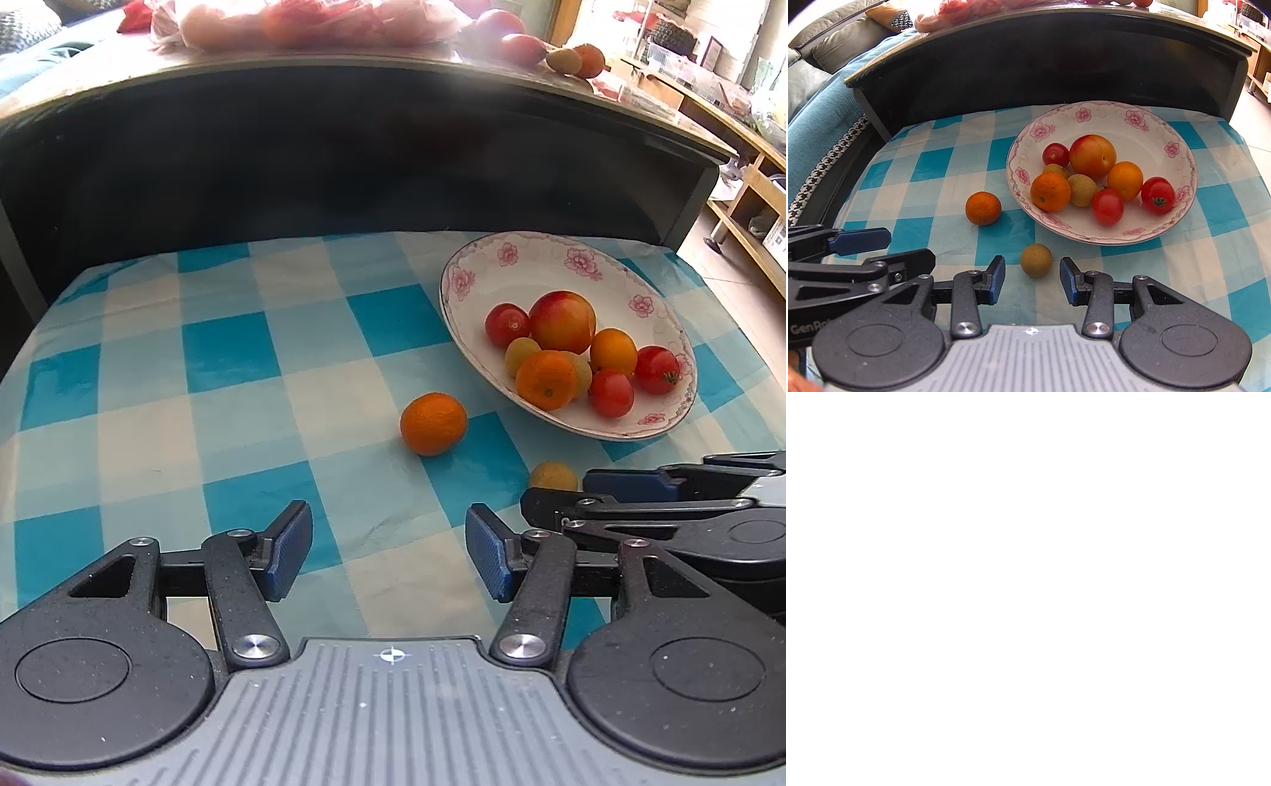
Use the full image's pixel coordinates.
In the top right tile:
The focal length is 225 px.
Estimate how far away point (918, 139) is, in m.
0.321
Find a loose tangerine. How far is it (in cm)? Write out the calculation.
Location: (982, 208)
Edge pixels: (965, 208), (1001, 208)
Span in the image = 1001 - 965 = 36 px
Physical span ≈ 3.4 cm
Depth = focal length × physical span / span in the image = 225 × 3.4 / 36 = 21.2 cm
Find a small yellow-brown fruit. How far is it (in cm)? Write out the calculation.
Location: (1036, 260)
Edge pixels: (1036, 243), (1036, 277)
Span in the image = 277 - 243 = 34 px
Physical span ≈ 2.7 cm
Depth = focal length × physical span / span in the image = 225 × 2.7 / 34 = 17.9 cm
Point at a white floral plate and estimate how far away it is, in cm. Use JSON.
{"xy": [1144, 126], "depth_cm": 22.0}
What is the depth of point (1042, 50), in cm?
22.4
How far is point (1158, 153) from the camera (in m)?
0.207
